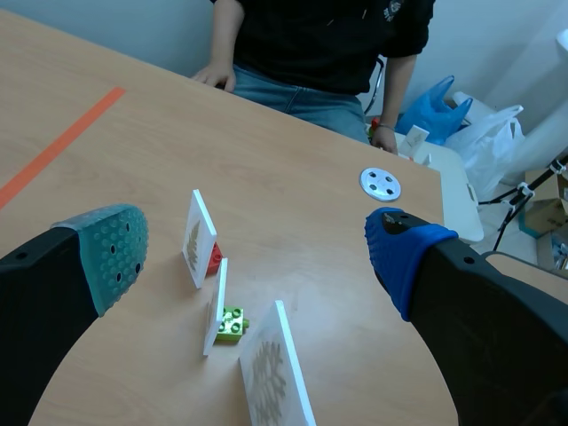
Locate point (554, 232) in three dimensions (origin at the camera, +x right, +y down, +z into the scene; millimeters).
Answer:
(1509, 125, 1953)

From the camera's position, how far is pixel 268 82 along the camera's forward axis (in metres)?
0.95

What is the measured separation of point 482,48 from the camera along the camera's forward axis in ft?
6.61

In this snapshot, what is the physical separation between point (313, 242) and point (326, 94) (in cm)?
61.1

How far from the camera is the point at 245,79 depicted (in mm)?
948

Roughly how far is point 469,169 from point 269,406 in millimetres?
1963

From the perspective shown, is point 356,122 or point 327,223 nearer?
point 327,223

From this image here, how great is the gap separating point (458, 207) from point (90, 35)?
157.2 cm

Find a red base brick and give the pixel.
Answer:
(215,257)

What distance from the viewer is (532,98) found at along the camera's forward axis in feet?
7.74

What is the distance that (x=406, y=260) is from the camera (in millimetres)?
105

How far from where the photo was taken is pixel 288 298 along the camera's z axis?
43.7cm

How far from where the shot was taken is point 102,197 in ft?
1.49

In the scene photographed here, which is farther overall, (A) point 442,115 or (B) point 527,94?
(B) point 527,94

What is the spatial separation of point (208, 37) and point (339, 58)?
0.47m

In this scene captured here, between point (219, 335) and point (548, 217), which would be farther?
point (548, 217)

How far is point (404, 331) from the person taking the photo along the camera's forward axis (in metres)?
0.45

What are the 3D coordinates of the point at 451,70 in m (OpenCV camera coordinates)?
(0.988, -0.860, 2.102)
